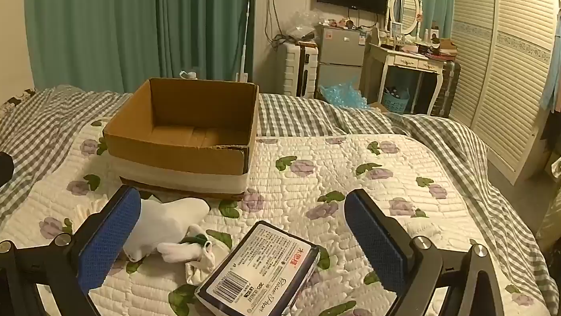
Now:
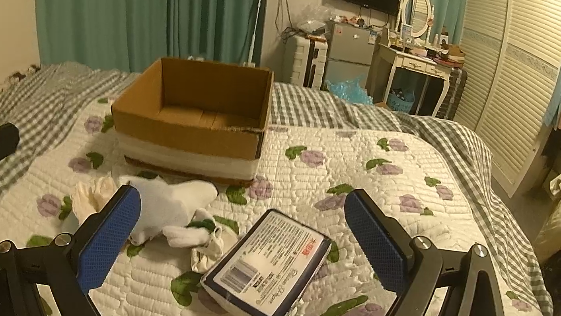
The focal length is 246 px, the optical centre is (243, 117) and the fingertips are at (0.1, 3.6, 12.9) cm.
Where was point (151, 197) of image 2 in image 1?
[146, 216]
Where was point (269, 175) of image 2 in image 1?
[261, 187]
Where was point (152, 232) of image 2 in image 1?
[148, 249]
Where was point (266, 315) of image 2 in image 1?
out of view
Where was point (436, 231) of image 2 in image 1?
[427, 233]
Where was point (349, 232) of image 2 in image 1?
[340, 239]
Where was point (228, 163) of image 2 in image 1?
[218, 179]
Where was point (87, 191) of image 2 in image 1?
[85, 213]
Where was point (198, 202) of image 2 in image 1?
[191, 218]
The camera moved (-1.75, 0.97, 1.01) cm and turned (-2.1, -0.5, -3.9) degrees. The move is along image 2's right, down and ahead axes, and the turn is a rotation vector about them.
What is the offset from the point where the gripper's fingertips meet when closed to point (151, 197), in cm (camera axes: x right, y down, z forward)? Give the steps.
Same point in image 1: (146, 216)
Lens distortion: too large to triangulate
Depth by eye ≈ 24.4 cm
Right of the camera ≈ -9.9 cm
Down from the camera ≈ 8.7 cm
From the fingertips = (right, down, depth) - fingertips = (-9.9, 8.7, 24.4) - (0.1, 3.6, 12.9) = (-10.0, 5.1, 11.5) cm
Between the fingers? no
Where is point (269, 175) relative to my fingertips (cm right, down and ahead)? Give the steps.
Same point in image 1: (261, 187)
Lens distortion: too large to triangulate
Depth by eye ≈ 38.3 cm
Right of the camera ≈ 4.2 cm
Down from the camera ≈ 9.2 cm
From the fingertips = (right, down, depth) - fingertips = (4.2, 9.2, 38.3) - (0.1, 3.6, 12.9) = (4.1, 5.6, 25.4) cm
Between the fingers? no
